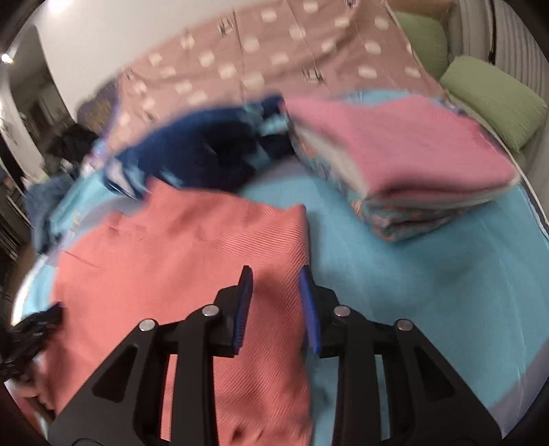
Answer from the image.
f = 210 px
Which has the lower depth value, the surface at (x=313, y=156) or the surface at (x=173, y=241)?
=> surface at (x=173, y=241)
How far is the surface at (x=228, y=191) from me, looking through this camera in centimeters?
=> 20.4
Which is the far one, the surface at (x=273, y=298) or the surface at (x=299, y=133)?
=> surface at (x=299, y=133)
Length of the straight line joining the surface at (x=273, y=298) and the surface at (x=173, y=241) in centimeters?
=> 11.2
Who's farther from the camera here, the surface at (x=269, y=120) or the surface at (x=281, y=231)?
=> surface at (x=269, y=120)
